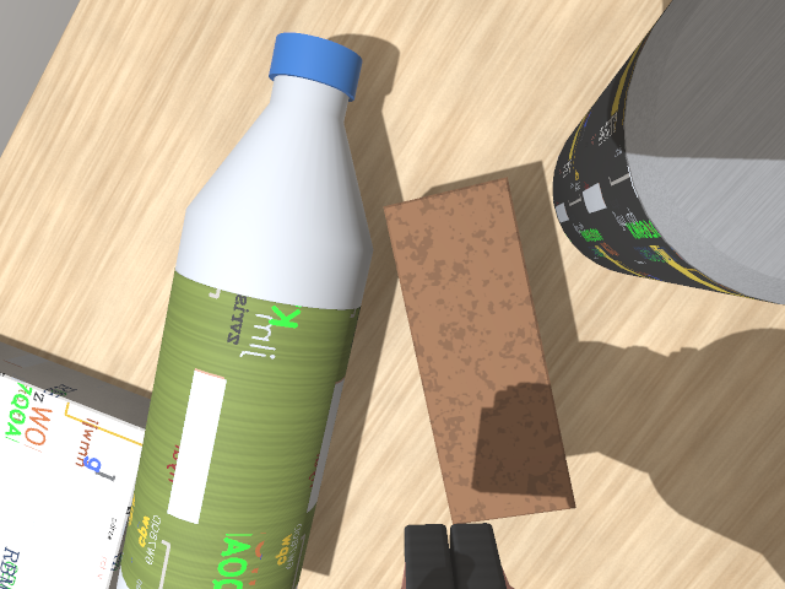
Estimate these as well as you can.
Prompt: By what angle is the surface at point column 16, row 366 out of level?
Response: 90°

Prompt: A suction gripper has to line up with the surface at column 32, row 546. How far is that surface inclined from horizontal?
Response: 0°

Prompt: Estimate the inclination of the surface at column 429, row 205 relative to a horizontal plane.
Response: 1°

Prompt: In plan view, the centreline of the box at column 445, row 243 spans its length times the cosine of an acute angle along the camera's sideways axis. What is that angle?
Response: 77°

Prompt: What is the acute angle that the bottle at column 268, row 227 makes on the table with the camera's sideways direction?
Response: 77°

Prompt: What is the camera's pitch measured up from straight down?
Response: 10°

